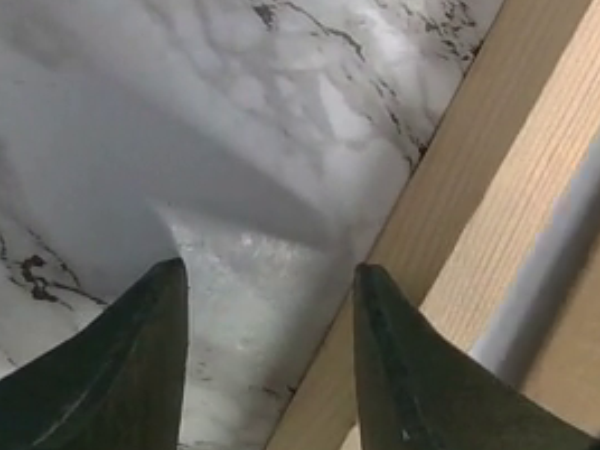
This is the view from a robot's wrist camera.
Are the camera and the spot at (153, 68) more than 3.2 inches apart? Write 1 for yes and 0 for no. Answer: 1
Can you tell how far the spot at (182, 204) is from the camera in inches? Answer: 5.8
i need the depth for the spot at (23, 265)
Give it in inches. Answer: 5.6
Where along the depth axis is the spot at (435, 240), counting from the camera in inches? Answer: 6.1
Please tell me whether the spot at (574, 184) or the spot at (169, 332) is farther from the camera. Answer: spot at (574, 184)
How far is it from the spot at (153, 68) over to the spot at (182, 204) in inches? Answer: 1.0
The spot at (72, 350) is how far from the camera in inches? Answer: 4.1
